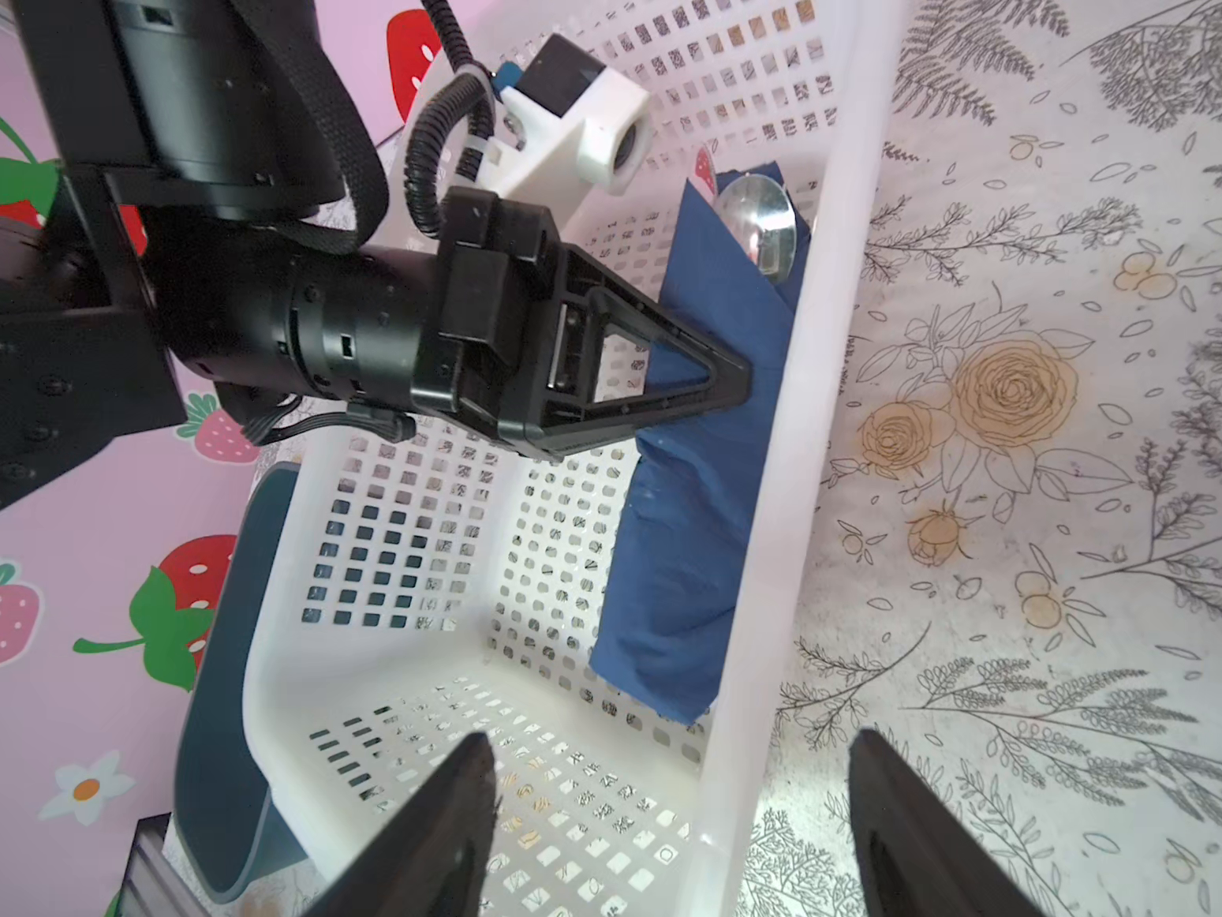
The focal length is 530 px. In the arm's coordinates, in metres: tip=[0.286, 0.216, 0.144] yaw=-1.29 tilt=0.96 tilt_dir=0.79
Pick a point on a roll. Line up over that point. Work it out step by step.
Roll: at (693, 525)
Going straight down, the gripper lands at: (869, 709)
Error right in the image ≈ -0.046 m
Error up in the image ≈ 0.062 m
Image right, in the arm's axes = (cos(yaw), sin(yaw)) = (cos(-1.29), sin(-1.29)) = (0.277, -0.961)
Image up, in the arm's axes = (-sin(yaw), cos(yaw)) = (0.961, 0.277)
Move = error right · image right + error up · image up = -0.046 · (0.277, -0.961) + 0.062 · (0.961, 0.277) = (0.047, 0.061) m
New position = tip + move = (0.286, 0.216) + (0.047, 0.061) = (0.333, 0.277) m
Length of the move = √(0.047² + 0.061²) = 0.077 m
Already lined up (within 0.02 m)? 0.077 ≥ 0.02, so no
